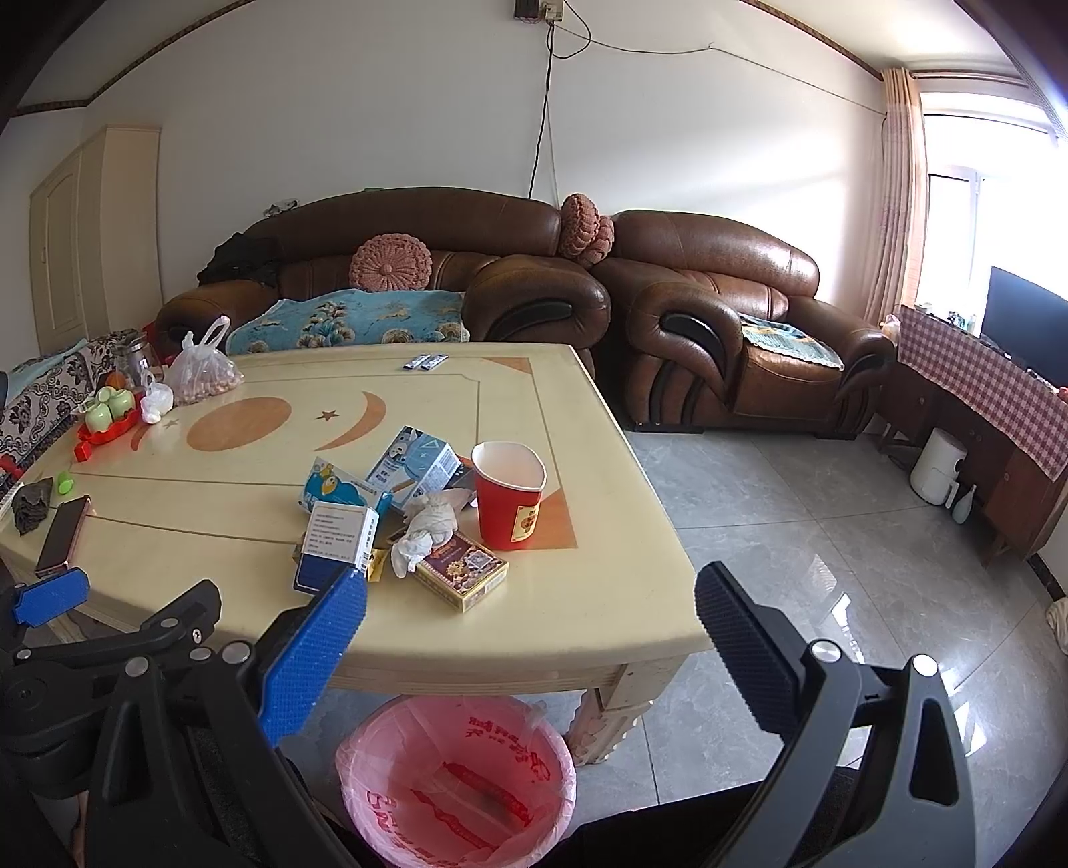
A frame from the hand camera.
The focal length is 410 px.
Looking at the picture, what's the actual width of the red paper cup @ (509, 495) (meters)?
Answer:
0.060
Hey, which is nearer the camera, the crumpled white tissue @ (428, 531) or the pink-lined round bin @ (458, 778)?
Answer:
crumpled white tissue
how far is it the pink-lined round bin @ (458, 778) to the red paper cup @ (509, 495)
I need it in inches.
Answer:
21.5
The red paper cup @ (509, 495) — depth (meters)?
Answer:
0.340
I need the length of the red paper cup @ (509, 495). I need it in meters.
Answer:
0.103
